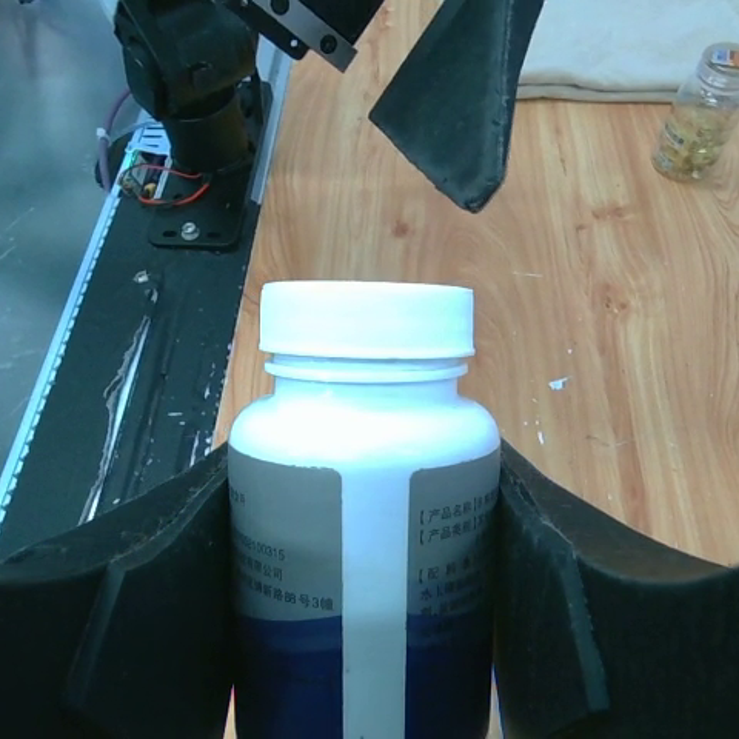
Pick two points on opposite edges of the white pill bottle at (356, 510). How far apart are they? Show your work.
Actual size: about 4.4 cm
Endpoints: (231, 510), (494, 510)
Size in the image = 494 - 231 = 263 px
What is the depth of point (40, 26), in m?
0.610
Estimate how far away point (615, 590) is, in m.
0.053
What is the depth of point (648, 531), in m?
0.352
